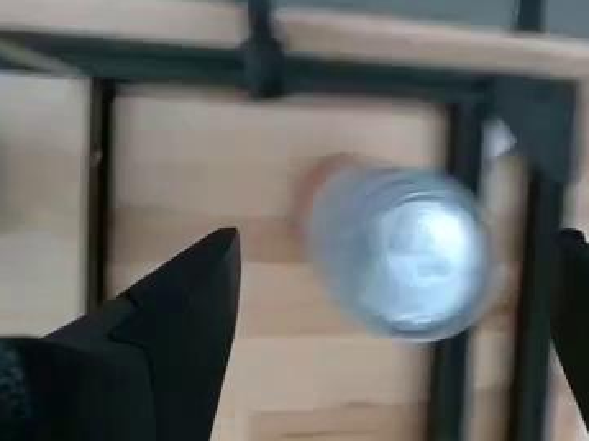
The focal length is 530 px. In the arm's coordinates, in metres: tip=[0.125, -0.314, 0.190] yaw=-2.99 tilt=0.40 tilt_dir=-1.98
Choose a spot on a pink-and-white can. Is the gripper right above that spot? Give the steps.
Pink-and-white can: pixel (399, 245)
Where the gripper would land: (295, 193)
Gap right in the picture ≈ 0.024 m
Gap up in the picture ≈ -0.010 m
Picture right, in the arm's axes = (cos(yaw), sin(yaw)) = (cos(-2.99), sin(-2.99)) = (-0.989, -0.151)
Picture up, in the arm's axes = (-sin(yaw), cos(yaw)) = (0.151, -0.989)
Move = gap right * picture right + gap up * picture up = 0.024 * (-0.989, -0.151) + (-0.010) * (0.151, -0.989) = (-0.025, 0.006) m
New position = tip + move = (0.125, -0.314) + (-0.025, 0.006) = (0.100, -0.308) m
Length of the move = sqrt((-0.025)^2 + 0.006^2) = 0.026 m
Lined up (within 0.02 m)? 0.026 >= 0.02, so no
